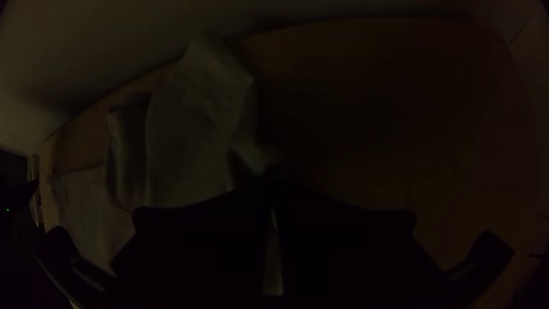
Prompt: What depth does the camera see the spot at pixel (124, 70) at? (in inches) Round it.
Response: 8in

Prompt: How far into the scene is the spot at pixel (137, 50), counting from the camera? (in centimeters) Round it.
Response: 17cm

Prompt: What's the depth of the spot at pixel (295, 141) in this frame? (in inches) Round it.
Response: 5in

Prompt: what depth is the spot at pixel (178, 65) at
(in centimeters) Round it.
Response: 13cm

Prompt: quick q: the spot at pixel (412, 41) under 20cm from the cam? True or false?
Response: true

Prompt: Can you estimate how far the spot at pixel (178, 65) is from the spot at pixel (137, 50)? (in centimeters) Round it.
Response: 12cm

